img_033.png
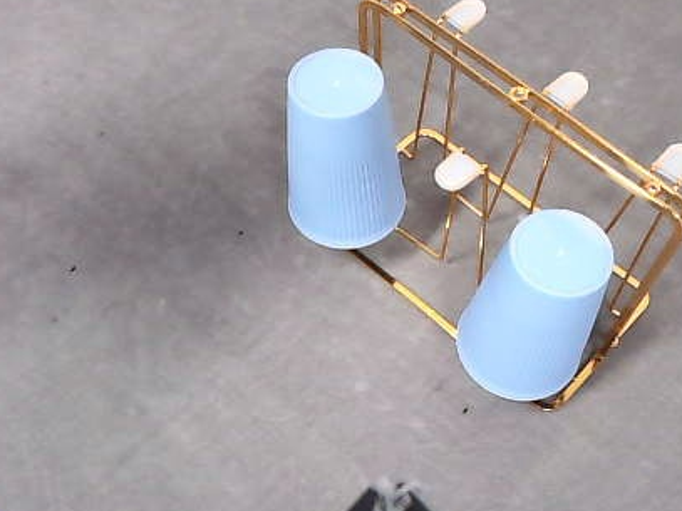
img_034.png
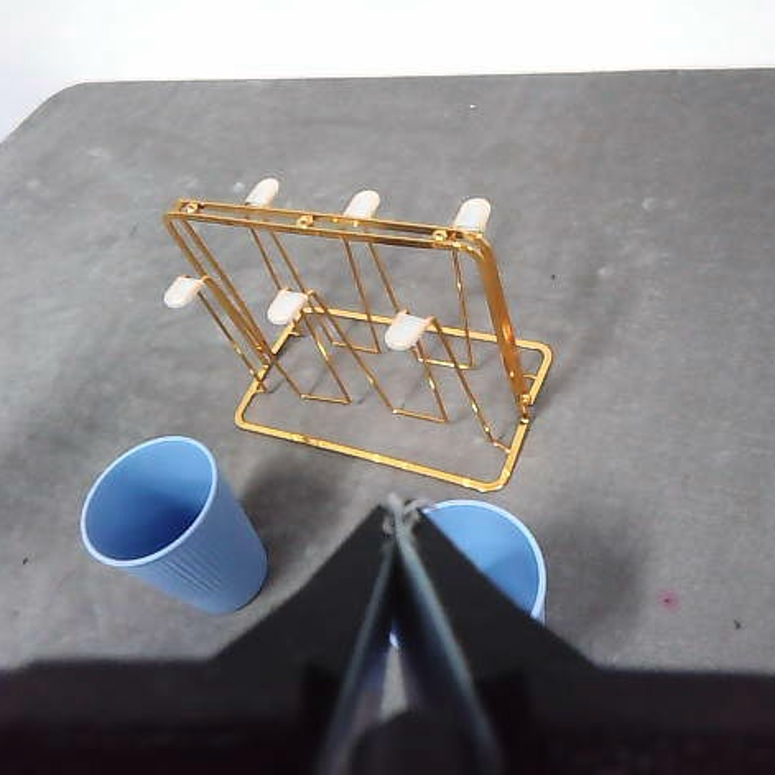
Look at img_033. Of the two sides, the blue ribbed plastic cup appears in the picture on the right.
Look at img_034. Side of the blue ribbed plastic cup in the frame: left.
